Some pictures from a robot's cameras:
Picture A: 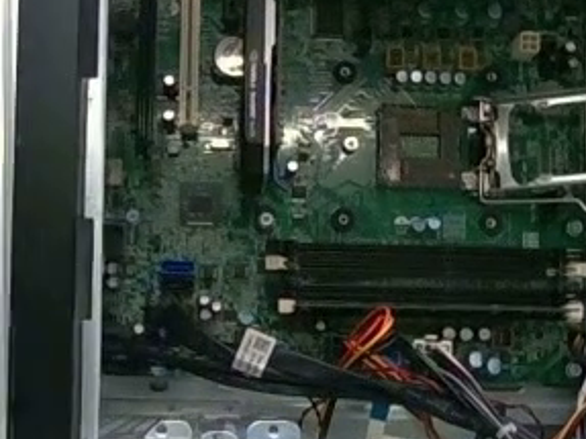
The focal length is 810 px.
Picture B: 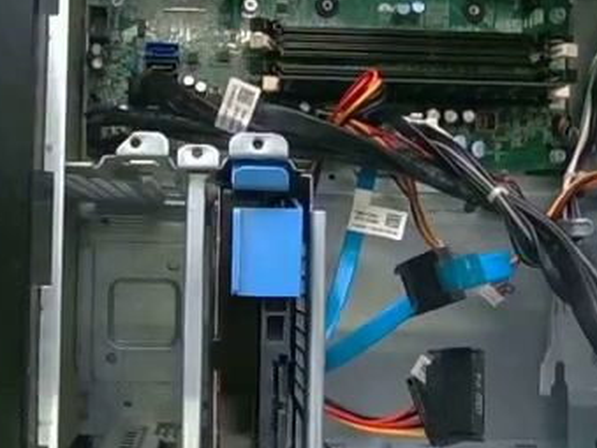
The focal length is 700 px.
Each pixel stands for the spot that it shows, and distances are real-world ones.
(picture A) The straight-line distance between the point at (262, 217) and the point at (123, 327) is 3 in.
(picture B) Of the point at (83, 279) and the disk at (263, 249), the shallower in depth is the disk at (263, 249).
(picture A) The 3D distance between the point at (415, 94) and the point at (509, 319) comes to 5 in.
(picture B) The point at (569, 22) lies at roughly 15 in from the camera.
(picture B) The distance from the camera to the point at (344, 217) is 14 in.
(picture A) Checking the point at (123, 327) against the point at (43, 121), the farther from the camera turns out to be the point at (123, 327).
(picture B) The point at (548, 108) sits 15 in from the camera.
